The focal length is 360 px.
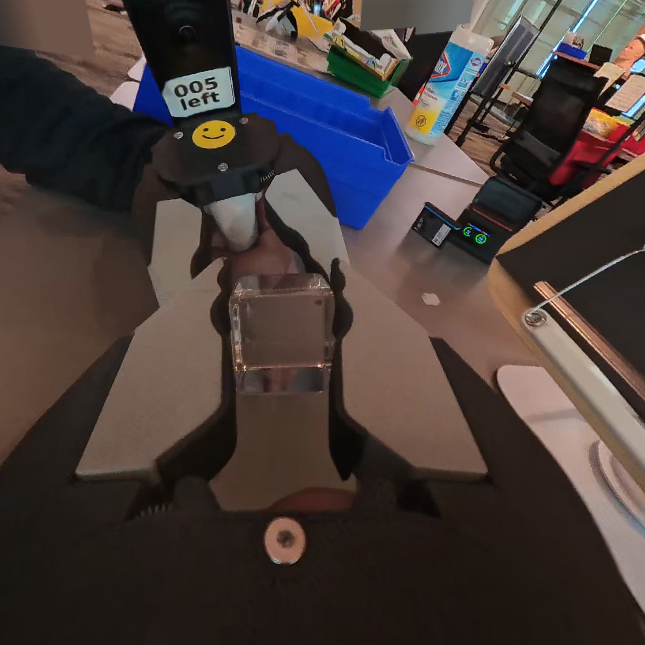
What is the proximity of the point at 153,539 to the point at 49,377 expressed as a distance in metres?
0.19

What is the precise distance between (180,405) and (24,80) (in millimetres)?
344

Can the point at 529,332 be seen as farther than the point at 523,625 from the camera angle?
Yes

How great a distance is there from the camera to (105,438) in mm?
65

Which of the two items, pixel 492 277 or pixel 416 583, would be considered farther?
pixel 492 277

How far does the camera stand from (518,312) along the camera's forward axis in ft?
0.90

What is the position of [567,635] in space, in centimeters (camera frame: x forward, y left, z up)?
(4.8, -2.8, -3.6)

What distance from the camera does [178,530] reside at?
5.1 cm

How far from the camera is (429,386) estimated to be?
8.3cm

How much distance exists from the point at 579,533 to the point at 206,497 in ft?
0.19

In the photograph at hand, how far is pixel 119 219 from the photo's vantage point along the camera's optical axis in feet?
0.97

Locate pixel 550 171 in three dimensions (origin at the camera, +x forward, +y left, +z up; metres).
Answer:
(2.204, -1.324, 0.903)

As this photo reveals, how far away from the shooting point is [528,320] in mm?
250

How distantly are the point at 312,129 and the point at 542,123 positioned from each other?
258.3cm

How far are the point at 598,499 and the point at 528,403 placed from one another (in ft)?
0.25

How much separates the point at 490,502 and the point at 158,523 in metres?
0.05

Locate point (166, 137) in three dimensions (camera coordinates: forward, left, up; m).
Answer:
(0.193, 0.093, 0.110)

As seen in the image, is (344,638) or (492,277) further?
(492,277)

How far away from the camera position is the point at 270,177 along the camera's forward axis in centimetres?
19.5

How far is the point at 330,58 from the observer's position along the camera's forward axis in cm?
98.5

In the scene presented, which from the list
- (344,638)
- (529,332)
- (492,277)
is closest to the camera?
(344,638)

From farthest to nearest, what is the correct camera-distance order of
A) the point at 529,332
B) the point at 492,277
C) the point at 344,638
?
1. the point at 492,277
2. the point at 529,332
3. the point at 344,638

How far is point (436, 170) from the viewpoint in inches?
28.49
